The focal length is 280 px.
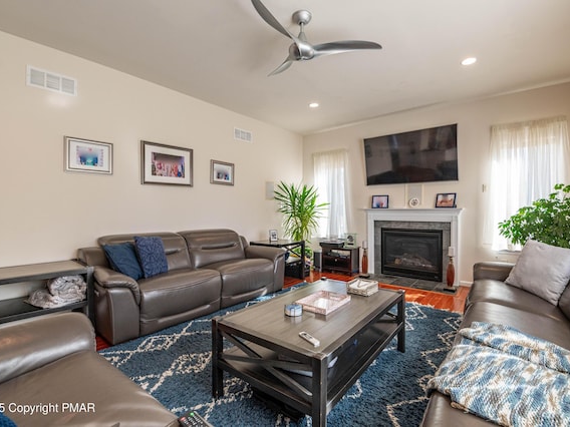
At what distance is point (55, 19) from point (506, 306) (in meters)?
4.20

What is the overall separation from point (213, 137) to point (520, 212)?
13.4ft

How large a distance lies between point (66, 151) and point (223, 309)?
2.31 metres

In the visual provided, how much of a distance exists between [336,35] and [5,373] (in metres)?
3.15

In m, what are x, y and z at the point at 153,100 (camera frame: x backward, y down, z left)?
(-3.63, -1.44, 1.68)

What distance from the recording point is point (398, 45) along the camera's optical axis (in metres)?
2.70

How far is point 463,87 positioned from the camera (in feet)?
11.9

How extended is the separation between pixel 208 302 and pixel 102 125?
2.28m

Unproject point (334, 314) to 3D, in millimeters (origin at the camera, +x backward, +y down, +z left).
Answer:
(-1883, 676, -335)

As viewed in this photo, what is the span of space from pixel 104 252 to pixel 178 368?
1536 millimetres

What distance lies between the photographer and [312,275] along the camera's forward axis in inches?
199

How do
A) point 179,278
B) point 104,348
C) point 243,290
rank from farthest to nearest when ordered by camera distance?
point 243,290 > point 179,278 > point 104,348

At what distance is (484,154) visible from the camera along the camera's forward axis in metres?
3.99

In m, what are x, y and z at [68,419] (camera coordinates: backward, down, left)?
(-0.94, 0.68, 0.71)

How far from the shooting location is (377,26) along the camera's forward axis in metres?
2.43

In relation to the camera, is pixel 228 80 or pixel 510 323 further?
pixel 228 80

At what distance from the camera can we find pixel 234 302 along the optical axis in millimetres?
3287

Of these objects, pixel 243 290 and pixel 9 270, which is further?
pixel 243 290

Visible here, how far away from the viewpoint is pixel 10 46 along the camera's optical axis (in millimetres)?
2602

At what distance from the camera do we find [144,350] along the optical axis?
2.32 metres

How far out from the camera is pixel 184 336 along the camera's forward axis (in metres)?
2.56

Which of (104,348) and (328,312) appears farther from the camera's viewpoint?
(104,348)

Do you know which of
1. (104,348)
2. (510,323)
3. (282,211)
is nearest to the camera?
(510,323)
